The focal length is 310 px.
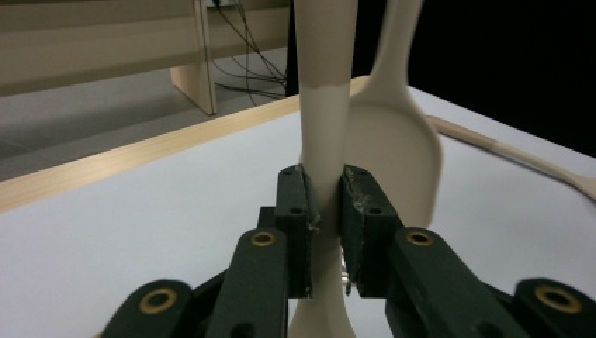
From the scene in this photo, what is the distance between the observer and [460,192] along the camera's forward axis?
0.37 metres

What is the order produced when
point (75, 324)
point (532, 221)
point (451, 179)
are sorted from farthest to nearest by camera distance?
point (451, 179) > point (532, 221) > point (75, 324)

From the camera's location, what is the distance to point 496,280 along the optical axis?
277 millimetres

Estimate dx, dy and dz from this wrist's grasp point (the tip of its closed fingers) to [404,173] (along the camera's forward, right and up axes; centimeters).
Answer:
(8.2, 5.9, 0.5)

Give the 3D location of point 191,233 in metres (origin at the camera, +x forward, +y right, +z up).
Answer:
(0.302, -0.105, -0.063)

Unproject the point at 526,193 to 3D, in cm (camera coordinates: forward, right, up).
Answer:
(37.3, 28.2, -3.0)

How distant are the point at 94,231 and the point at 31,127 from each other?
1.83m

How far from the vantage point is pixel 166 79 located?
2.23 metres

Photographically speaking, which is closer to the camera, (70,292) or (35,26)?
(70,292)

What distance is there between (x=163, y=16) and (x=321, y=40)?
5.300ft

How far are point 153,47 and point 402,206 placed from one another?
158.1cm

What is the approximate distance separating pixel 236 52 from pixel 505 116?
52.66 inches

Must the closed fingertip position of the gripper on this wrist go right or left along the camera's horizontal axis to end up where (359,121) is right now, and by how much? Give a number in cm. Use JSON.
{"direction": "right", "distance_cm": 2.9}

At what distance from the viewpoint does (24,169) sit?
1.35 metres

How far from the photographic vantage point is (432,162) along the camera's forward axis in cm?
19.4

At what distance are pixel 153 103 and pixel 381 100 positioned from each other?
2024 millimetres

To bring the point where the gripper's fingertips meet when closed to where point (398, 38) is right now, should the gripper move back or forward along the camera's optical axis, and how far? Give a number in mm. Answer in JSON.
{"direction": "forward", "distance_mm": 44}

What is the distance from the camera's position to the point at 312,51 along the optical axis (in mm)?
72

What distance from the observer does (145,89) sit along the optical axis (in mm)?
2085

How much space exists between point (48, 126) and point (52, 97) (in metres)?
0.38

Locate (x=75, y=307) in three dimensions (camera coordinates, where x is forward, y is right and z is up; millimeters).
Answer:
(230, -169, -105)

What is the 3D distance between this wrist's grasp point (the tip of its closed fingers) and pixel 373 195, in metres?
0.03

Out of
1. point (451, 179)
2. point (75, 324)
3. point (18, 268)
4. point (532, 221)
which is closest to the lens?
point (75, 324)

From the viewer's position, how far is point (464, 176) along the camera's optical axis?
0.40 meters

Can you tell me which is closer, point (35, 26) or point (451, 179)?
point (451, 179)

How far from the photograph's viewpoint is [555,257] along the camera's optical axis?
301mm
